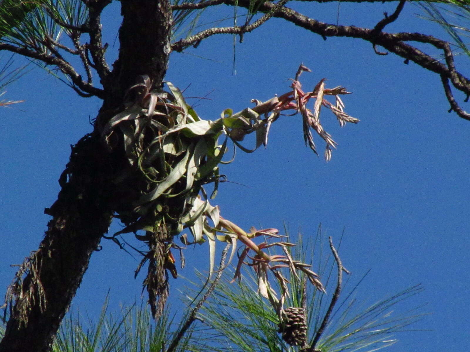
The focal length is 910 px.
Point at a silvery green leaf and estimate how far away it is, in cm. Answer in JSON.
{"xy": [167, 180], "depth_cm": 161.0}
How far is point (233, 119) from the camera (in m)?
1.64
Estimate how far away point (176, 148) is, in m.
1.64
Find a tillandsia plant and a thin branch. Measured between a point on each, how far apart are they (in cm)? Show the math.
Tillandsia plant: at (193, 166), depth ≈ 163.1 cm
Thin branch: at (83, 57), depth ≈ 176.4 cm
Difference in the image plane ≈ 30.7 cm
Depth difference = 176.4 - 163.1 = 13.3 cm
Distance = √(difference in the image plane² + depth difference²) = √(30.7² + 13.3²) = 33.5 cm
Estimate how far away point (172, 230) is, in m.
1.66
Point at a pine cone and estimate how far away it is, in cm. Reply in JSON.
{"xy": [293, 326], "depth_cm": 183.2}
